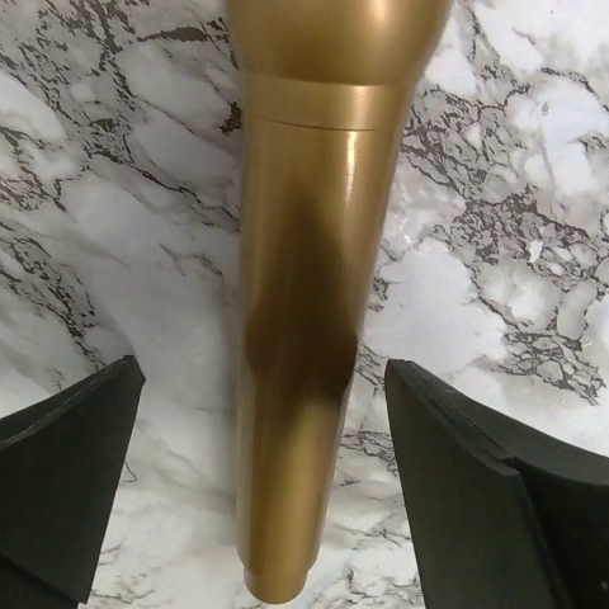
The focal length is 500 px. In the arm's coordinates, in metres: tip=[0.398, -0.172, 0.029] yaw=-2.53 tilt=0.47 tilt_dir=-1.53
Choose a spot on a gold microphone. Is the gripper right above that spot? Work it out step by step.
Gold microphone: at (331, 69)
Going straight down, the gripper lands at: (265, 373)
Gap right in the picture ~ 0.010 m
Gap up in the picture ~ 0.082 m
Picture right, in the arm's axes = (cos(yaw), sin(yaw)) = (cos(-2.53), sin(-2.53)) = (-0.819, -0.574)
Picture up, in the arm's axes = (-sin(yaw), cos(yaw)) = (0.574, -0.819)
Move = gap right * picture right + gap up * picture up = 0.010 * (-0.819, -0.574) + 0.082 * (0.574, -0.819) = (0.039, -0.073) m
New position = tip + move = (0.398, -0.172) + (0.039, -0.073) = (0.437, -0.245) m
Length of the move = sqrt(0.039**2 + (-0.073)**2) = 0.083 m
Lined up (within 0.02 m)? 0.083 >= 0.02, so no
